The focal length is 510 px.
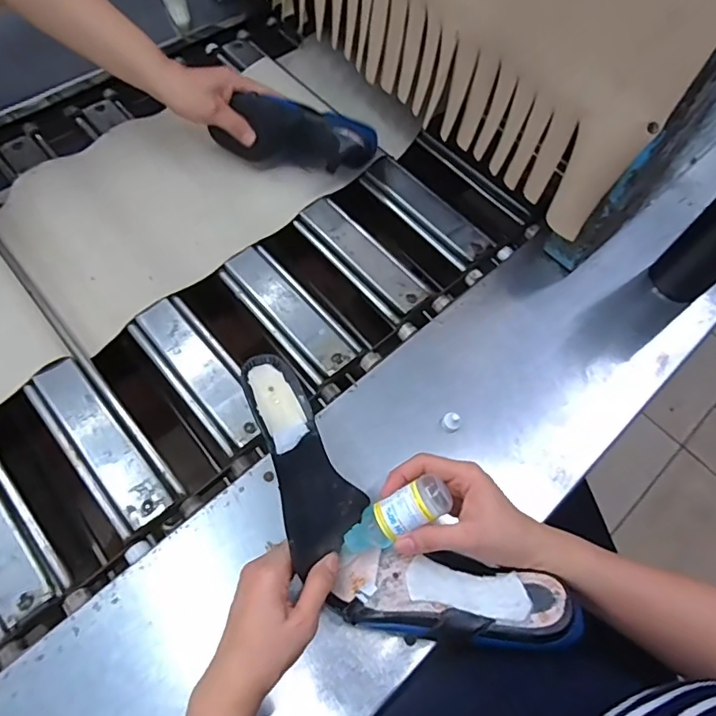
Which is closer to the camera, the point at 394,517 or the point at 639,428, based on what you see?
the point at 394,517

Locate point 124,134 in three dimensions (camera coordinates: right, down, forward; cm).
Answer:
(-34.4, -32.9, 75.1)

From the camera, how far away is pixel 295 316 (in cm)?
65.0

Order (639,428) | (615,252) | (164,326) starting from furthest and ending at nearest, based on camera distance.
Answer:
1. (639,428)
2. (615,252)
3. (164,326)

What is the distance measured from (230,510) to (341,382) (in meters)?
0.197

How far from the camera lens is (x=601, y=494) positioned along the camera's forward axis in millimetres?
1394

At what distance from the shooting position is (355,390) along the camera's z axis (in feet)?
1.881

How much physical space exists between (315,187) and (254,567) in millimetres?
524

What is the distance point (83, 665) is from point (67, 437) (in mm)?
229

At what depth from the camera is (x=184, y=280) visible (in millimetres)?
662

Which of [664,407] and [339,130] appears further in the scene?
[664,407]

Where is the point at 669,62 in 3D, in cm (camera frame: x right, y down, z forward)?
(26.8, -25.4, 43.8)

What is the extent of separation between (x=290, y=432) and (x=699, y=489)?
1.421m

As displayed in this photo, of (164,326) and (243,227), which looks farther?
(243,227)

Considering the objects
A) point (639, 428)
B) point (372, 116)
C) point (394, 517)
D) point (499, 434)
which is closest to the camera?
point (394, 517)

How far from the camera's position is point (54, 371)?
1.950 ft

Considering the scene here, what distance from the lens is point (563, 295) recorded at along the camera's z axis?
670mm

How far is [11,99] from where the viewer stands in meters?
0.791

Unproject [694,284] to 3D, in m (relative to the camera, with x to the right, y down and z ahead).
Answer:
(0.418, -0.092, 0.634)

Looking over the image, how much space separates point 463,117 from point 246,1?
58.0cm

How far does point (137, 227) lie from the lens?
0.690 m

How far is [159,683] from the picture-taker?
0.441 metres

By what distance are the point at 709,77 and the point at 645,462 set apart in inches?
47.50
